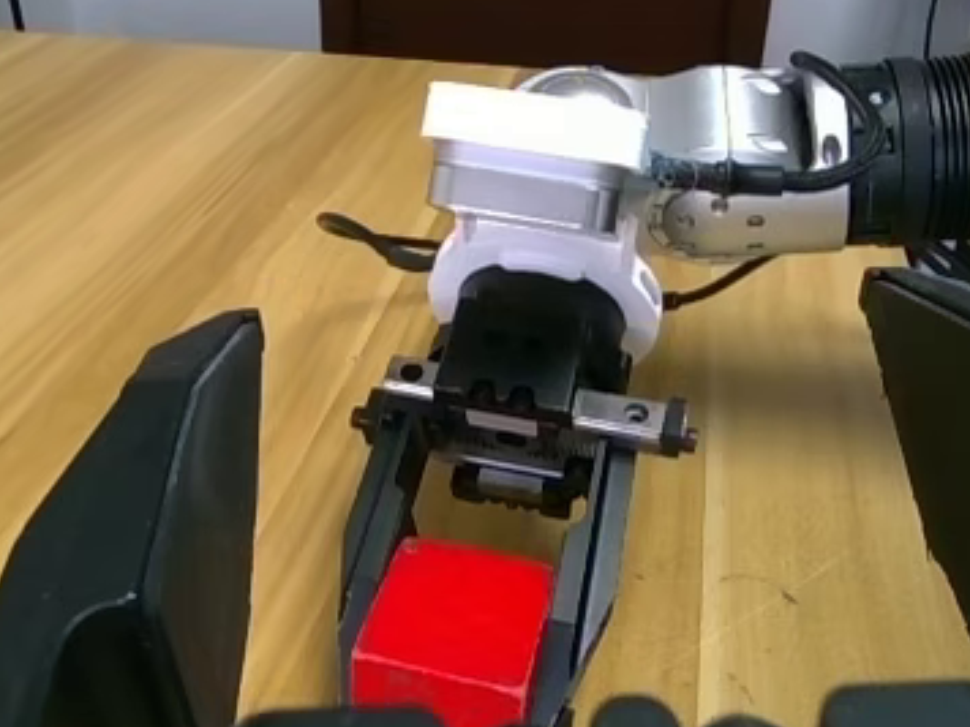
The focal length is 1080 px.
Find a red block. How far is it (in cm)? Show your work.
Location: (448, 643)
Edges: (363, 626), (532, 669)
Size in the image = √((532 - 363)² + (669 - 626)²) = 174 px
Actual size ≈ 4.0 cm
Depth = focal length × actual size / size in the image = 1080 × 4.0 / 174 = 24.8 cm
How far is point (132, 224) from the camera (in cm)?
53.1
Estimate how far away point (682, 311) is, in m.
0.469
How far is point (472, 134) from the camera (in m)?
0.256
